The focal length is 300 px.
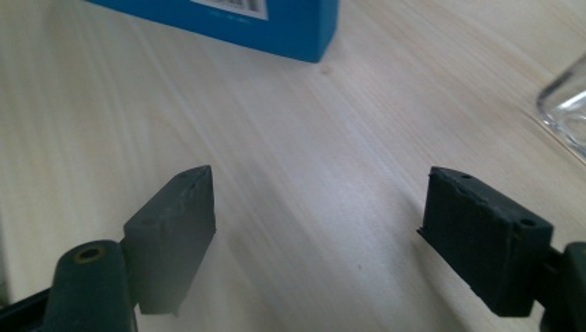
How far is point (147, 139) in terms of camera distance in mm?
134

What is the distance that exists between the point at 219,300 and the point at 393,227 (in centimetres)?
6.7

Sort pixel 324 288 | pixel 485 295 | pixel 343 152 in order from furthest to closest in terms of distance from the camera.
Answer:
1. pixel 343 152
2. pixel 324 288
3. pixel 485 295

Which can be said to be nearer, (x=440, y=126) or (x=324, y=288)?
(x=324, y=288)

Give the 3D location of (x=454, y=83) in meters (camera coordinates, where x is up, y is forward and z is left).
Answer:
(0.037, 0.133, -0.072)

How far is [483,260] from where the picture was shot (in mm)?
68

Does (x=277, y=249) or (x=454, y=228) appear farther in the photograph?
(x=277, y=249)

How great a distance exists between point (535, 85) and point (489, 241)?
0.340 feet

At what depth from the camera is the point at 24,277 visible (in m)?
0.112

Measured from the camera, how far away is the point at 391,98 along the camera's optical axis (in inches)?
5.21

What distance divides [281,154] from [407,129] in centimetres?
5.4

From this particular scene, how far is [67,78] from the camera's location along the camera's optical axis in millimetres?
153

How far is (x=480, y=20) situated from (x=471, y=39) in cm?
1.4

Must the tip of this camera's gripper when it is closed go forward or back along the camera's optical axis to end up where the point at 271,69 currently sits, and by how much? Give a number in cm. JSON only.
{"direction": "forward", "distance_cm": 3.2}

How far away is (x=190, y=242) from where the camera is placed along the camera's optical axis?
0.074 m

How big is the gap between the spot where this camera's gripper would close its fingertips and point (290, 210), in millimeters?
15

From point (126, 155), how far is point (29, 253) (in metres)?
0.051

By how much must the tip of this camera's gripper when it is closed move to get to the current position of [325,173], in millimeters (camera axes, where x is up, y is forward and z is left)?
(3, 8, -4)

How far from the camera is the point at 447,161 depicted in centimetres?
11.9

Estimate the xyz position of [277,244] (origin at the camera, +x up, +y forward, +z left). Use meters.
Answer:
(-0.029, 0.110, 0.006)

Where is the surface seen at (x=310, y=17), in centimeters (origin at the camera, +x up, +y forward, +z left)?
(6.0, 12.2, -0.7)

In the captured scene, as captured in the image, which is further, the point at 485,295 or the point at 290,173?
the point at 290,173

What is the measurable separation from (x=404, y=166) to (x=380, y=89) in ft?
0.126

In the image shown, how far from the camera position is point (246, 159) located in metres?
0.125

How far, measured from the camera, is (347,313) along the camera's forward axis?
0.099 meters

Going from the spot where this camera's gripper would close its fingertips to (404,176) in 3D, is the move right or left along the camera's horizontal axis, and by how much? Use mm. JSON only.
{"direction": "right", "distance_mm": 35}

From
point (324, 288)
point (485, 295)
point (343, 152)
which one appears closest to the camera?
point (485, 295)
